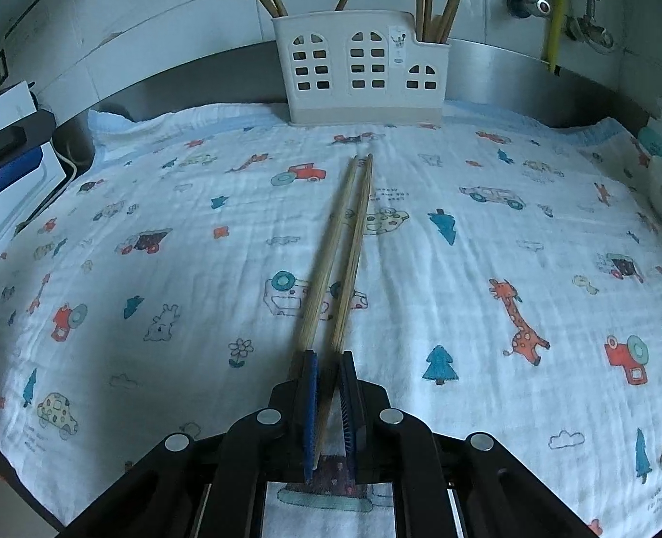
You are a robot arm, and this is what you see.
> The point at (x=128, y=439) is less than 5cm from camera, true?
No
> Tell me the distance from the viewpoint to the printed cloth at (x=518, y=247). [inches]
6.6in
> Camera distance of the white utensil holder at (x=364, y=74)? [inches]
10.8in
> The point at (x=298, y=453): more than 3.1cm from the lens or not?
Yes
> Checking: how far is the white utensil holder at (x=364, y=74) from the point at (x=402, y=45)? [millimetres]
56mm
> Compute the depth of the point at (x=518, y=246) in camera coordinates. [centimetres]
16.7cm
